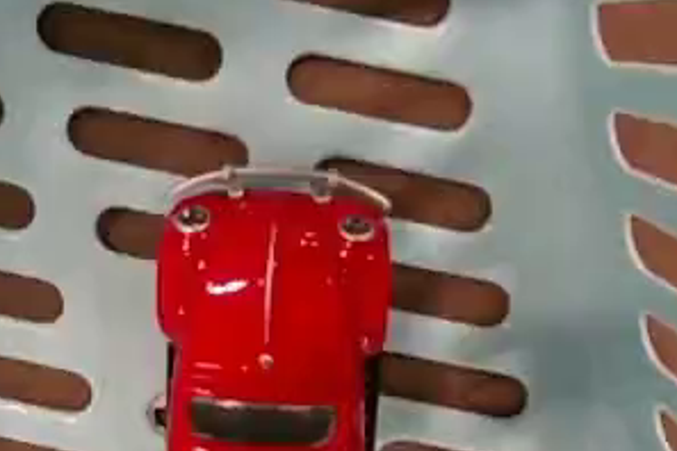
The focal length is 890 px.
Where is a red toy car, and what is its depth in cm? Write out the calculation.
Position in the image: (272, 427)
Edges: (167, 431), (372, 434)
Size in pixels = √((372 − 167)² + (434 − 431)²) = 205 px
Actual size ≈ 3.6 cm
Distance from the camera = focal length × actual size ÷ size in pixels = 890 × 3.6 ÷ 205 = 15.6 cm
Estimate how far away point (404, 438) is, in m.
0.197
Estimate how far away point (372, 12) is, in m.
0.177
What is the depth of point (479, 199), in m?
0.184
